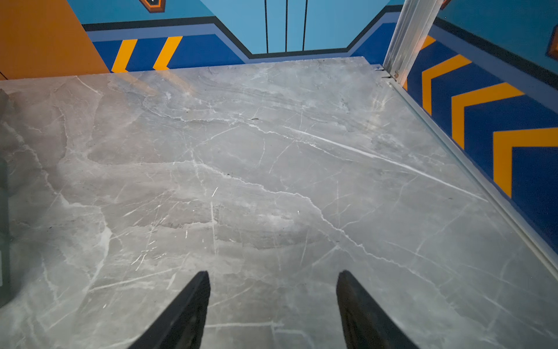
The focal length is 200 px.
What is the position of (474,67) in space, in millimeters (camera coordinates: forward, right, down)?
(276, 285, -135)

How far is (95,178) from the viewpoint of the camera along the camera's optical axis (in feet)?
0.745

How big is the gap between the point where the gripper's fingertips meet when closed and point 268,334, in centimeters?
7.2

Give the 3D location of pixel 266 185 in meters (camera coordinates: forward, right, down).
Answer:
(0.214, -0.007, 0.017)

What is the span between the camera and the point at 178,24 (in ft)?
1.148

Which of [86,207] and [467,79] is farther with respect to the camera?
[467,79]

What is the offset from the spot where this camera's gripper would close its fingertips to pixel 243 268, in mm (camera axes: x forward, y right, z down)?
(70, -24, 27)

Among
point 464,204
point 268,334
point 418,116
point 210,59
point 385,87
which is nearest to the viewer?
point 268,334

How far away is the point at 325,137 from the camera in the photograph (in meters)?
0.260

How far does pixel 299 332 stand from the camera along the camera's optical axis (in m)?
0.138

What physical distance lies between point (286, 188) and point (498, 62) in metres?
0.312

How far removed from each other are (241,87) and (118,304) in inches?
12.10

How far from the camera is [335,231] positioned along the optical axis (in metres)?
0.181

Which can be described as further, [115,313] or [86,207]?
[86,207]

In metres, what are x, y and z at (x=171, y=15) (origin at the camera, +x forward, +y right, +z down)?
(0.339, -0.175, -0.250)

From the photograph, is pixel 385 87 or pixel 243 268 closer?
pixel 243 268

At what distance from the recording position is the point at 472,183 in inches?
8.25

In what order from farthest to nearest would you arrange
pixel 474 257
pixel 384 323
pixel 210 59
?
1. pixel 210 59
2. pixel 474 257
3. pixel 384 323

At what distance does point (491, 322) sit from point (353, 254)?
9.6 centimetres

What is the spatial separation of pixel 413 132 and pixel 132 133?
0.385 metres

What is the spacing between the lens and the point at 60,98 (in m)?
0.338

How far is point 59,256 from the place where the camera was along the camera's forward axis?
0.173 m

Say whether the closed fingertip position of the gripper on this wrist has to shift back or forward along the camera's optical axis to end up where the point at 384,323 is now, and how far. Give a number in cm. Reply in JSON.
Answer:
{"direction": "back", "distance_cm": 3.2}

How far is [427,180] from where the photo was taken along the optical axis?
21.3 cm

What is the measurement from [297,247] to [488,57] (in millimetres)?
344

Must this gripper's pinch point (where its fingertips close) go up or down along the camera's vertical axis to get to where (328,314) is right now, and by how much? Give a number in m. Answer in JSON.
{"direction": "down", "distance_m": 0.049}

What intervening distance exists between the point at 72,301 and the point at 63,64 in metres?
0.444
